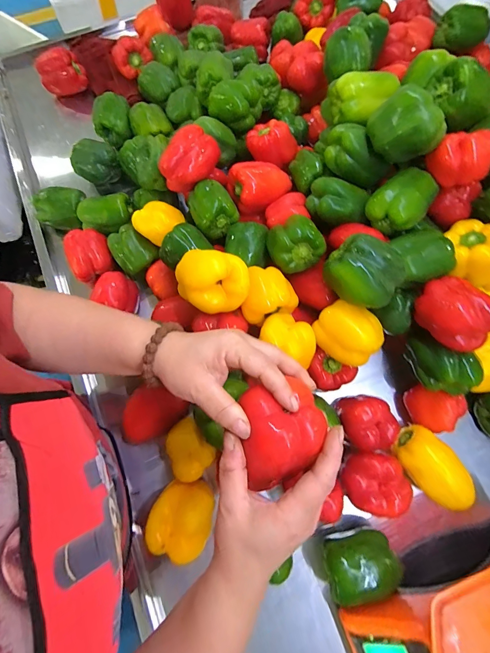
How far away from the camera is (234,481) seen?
0.270m

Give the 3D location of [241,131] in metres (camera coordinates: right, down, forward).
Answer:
(-0.006, -0.360, 0.557)

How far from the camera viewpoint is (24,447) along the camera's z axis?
0.236 meters

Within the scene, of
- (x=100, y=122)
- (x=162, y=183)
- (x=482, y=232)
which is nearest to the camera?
(x=482, y=232)

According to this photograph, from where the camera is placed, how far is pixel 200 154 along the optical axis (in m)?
0.479

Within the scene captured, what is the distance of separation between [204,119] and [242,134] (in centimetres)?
7.3

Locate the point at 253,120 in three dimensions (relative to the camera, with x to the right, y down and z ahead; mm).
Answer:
(16, -371, 543)

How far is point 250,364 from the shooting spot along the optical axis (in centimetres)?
27.6

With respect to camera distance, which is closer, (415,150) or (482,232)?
(415,150)

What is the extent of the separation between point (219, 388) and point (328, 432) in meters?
0.094

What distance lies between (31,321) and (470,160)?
0.541m

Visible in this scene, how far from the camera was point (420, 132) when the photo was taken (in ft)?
1.233

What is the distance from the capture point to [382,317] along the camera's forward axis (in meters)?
0.456

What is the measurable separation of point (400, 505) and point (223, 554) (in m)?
0.272

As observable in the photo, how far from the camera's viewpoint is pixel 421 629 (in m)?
0.395

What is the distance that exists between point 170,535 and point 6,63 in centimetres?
109.8

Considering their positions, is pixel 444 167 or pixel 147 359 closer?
pixel 147 359

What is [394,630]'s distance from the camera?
412 mm

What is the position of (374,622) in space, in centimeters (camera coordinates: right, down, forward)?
(15.4, 34.8, 42.5)

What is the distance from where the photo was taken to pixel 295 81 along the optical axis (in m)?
0.575

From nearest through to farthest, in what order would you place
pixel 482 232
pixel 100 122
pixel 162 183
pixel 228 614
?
pixel 228 614 < pixel 482 232 < pixel 162 183 < pixel 100 122

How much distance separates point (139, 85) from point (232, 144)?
28.1 centimetres

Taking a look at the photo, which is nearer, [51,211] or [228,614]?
[228,614]
